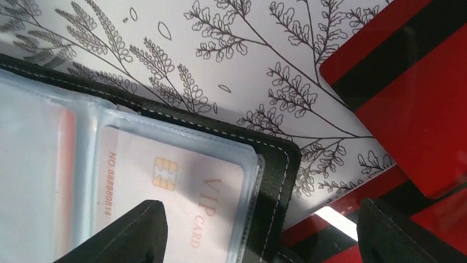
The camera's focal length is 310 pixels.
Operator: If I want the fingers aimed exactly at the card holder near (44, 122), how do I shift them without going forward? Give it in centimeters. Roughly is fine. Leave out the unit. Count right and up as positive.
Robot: [-8, +2]
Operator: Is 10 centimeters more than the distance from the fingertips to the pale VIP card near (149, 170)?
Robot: Yes.
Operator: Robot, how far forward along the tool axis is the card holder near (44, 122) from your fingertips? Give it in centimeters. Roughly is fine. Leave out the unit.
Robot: 3
